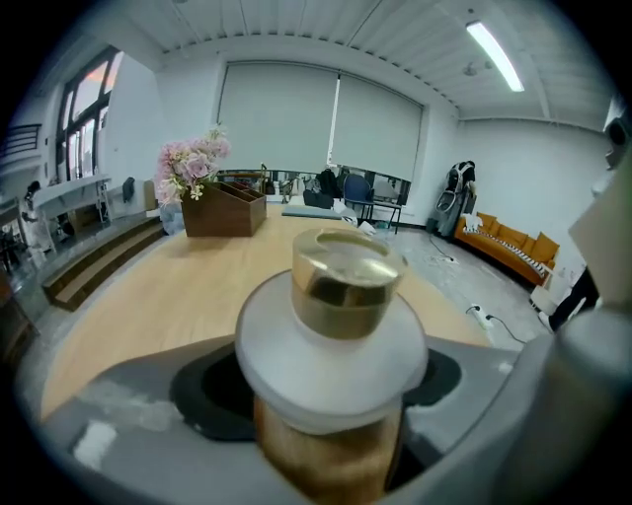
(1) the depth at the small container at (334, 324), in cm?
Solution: ~6.4 cm
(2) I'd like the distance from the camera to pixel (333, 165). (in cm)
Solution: ~202.6 cm
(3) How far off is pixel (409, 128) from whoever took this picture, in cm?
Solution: ~186.7 cm
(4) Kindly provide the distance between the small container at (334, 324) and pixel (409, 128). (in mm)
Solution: ~3238 mm
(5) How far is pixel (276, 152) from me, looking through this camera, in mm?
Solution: ~1792 mm
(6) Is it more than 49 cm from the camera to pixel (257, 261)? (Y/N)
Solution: N
